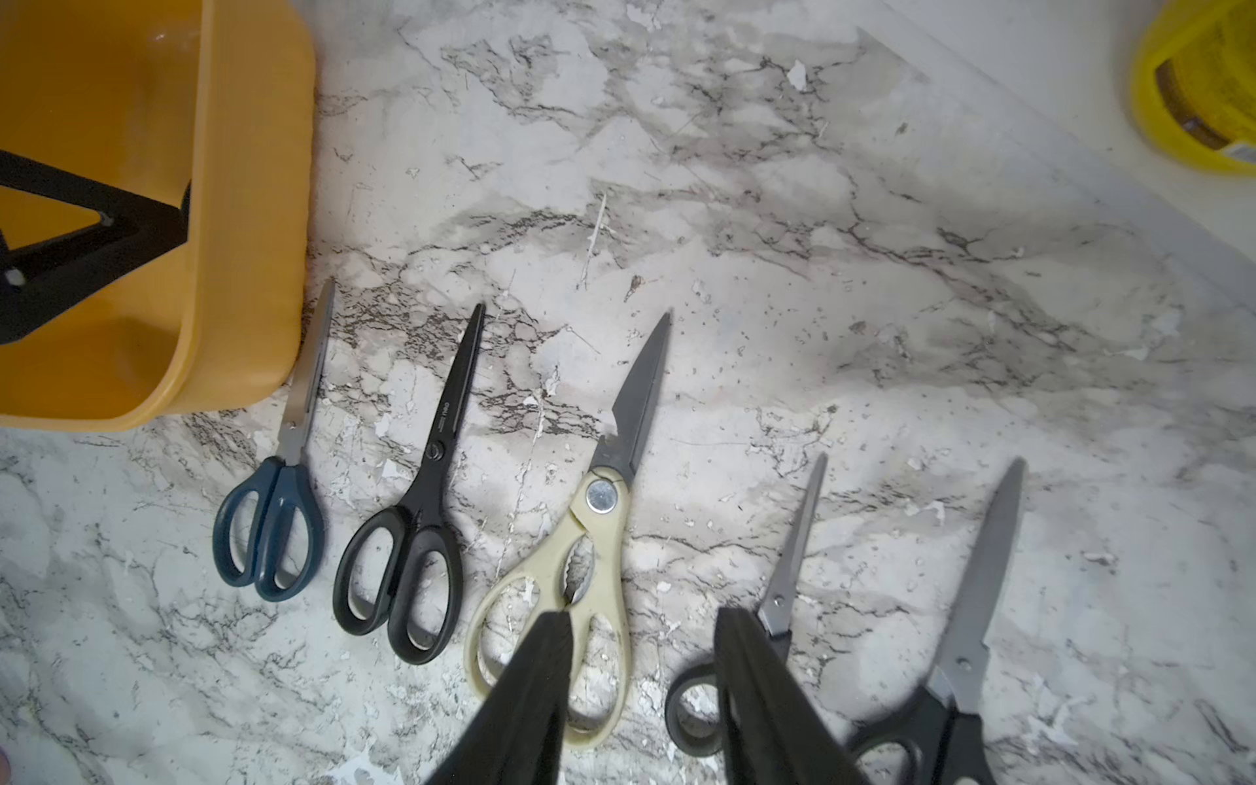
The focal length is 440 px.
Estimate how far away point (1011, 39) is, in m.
0.177
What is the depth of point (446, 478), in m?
0.234
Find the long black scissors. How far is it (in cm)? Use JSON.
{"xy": [935, 726], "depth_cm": 17.9}
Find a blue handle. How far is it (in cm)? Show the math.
Location: (259, 483)
Opposite edges: (227, 582), (254, 472)
Size in the image = sqrt((254 - 227)^2 + (582 - 472)^2) = 113 px
Actual size: about 6.0 cm
Distance = focal length * actual size / size in the image = 440 * 6.0 / 113 = 23.4 cm
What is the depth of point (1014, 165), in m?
0.188
